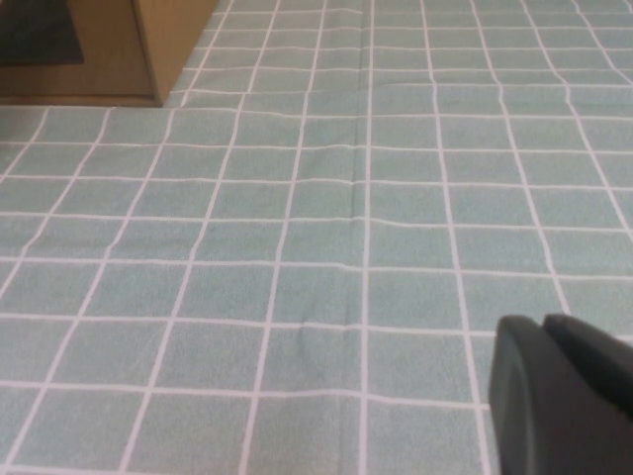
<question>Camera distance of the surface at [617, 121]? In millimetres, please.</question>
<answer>417mm.</answer>
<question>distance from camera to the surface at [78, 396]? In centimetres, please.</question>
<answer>26.7cm.</answer>
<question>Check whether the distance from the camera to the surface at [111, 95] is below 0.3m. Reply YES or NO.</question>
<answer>NO.</answer>
